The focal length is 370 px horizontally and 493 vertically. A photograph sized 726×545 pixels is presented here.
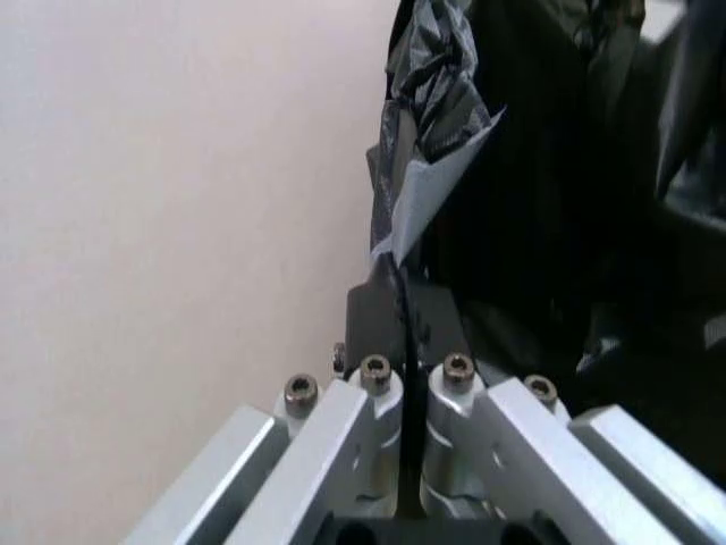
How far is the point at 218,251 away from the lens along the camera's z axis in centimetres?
30.7

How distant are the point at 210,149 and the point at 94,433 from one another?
0.192 m

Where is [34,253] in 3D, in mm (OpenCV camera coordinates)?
(-242, -12, 269)

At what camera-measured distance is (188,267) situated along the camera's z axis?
301mm

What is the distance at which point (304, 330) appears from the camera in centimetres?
33.3

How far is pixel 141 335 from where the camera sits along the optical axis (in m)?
0.293

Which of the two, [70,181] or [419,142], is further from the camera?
[70,181]

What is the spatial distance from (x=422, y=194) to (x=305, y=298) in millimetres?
227

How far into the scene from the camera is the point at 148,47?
283 mm

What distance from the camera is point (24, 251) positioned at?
26.7 cm

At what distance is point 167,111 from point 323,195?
0.135m

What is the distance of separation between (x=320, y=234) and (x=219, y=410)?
144 millimetres

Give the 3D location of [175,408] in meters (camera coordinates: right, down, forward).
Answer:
(-0.154, 0.082, 0.304)

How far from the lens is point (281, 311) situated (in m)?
0.326

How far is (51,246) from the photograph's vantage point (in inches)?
10.69

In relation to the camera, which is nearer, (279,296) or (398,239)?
(398,239)

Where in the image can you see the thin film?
(499, 204)
